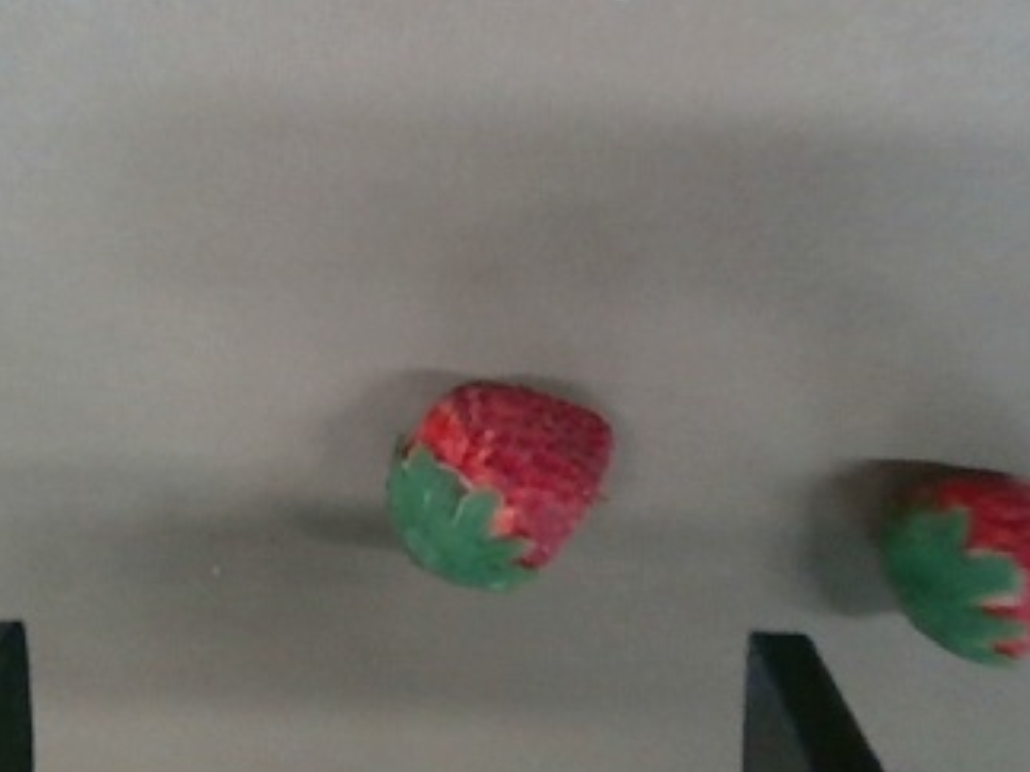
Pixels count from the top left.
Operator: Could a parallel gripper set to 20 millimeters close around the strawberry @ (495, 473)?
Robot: No
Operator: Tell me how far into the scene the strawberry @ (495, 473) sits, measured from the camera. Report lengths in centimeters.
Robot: 18.7
